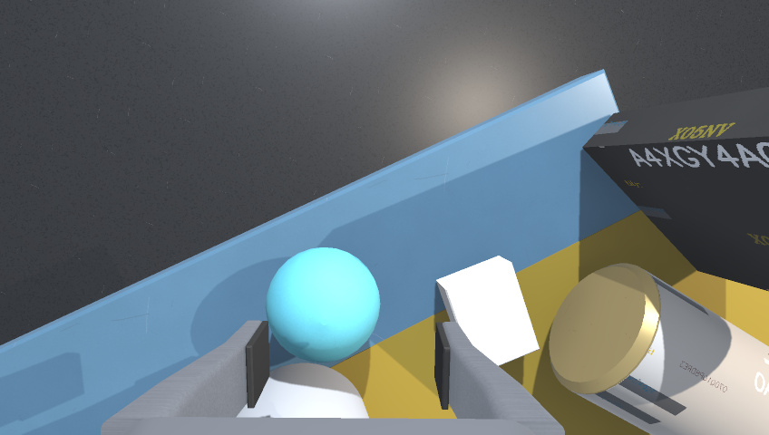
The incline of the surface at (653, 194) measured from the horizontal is 90 deg.
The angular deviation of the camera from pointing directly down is 10 deg.
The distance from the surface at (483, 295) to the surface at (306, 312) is 10 cm.
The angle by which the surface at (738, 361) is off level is 31 deg.
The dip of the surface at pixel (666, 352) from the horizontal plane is 8 deg.
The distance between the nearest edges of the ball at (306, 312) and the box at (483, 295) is 4 cm.
